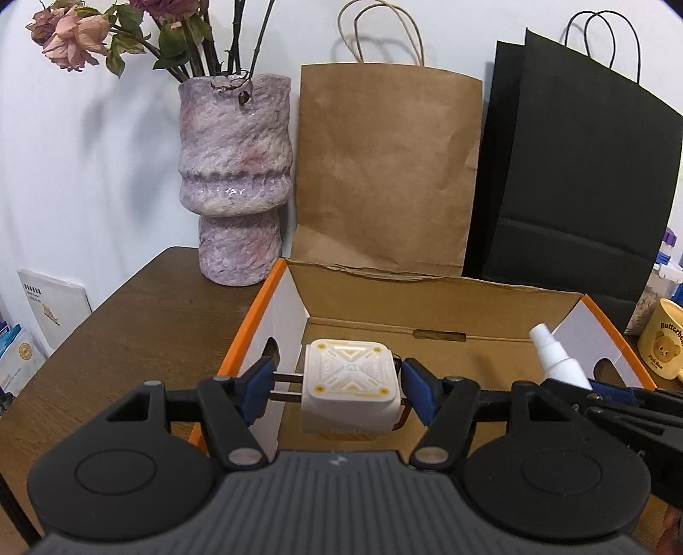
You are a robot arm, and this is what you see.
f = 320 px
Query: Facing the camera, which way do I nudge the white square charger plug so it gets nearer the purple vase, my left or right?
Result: right
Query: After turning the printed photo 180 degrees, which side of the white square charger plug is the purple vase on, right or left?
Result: right
